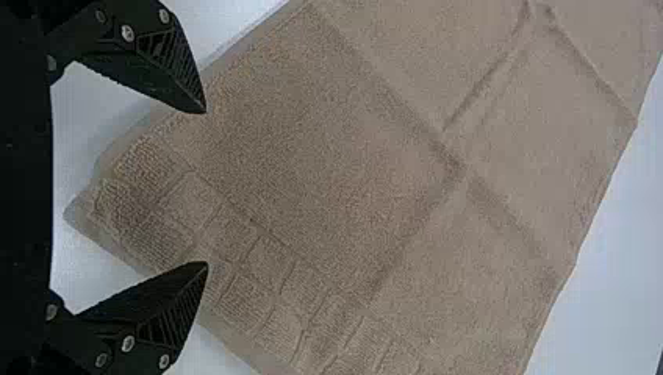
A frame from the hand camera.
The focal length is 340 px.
Query: distance from point <641, 86> to the towel at <329, 157>? Roughly is fine.
Result: around 40 centimetres
Query: What's the camera's distance to point <416, 253>? Roughly is fine.
Result: around 26 centimetres
Query: How far into the scene is the towel at <329, 157>, counting from the camera? Roughly is fine.
Result: around 24 centimetres
